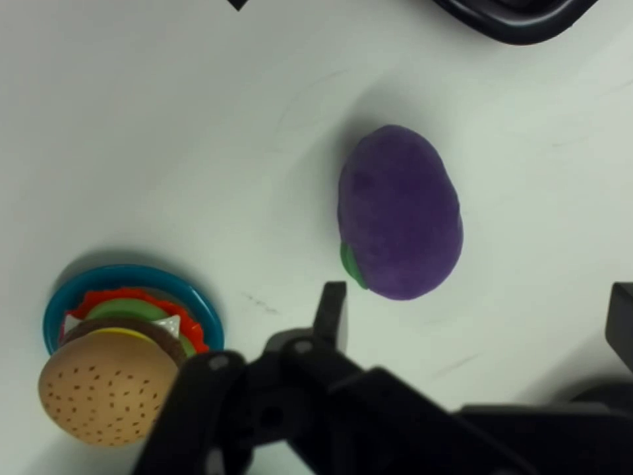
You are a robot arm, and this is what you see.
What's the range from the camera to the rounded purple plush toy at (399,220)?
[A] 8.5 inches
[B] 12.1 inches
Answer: [A]
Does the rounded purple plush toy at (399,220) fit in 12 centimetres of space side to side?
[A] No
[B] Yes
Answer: [B]
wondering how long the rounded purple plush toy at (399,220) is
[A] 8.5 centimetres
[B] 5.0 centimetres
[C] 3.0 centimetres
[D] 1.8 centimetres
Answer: [A]
